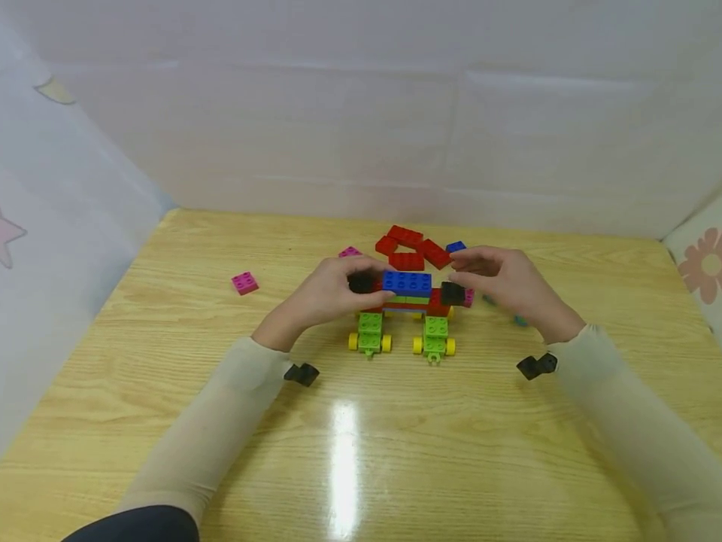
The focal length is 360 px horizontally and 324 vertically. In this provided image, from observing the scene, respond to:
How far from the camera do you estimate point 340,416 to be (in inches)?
18.86

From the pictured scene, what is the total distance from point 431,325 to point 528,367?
138mm

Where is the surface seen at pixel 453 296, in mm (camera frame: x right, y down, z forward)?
(125, 39, 475)

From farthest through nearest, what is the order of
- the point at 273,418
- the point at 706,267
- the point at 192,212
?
the point at 192,212, the point at 706,267, the point at 273,418

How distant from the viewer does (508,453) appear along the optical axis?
0.44 metres

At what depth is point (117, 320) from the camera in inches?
23.41

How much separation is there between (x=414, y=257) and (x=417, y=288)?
0.594 ft

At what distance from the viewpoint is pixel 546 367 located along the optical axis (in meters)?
0.40

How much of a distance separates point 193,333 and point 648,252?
2.681 ft

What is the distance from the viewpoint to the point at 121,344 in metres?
0.57

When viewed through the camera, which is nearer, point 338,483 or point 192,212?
point 338,483

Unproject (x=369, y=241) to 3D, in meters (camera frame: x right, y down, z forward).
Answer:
(0.017, -0.061, 0.672)

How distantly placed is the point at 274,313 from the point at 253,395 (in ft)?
0.33

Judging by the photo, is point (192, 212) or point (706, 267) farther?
point (192, 212)

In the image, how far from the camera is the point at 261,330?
1.410 feet

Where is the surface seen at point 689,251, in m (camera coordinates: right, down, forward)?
(0.598, -0.040, 0.593)

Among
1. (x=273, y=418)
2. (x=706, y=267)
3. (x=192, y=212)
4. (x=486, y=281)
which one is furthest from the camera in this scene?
(x=192, y=212)

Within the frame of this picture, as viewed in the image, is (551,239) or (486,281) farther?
(551,239)

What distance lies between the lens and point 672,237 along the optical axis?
0.64 meters

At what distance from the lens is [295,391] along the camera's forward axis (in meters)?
0.51

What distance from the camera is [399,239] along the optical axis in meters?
0.66

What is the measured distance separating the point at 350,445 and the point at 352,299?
0.21 m

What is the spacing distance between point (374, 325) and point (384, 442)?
164 mm
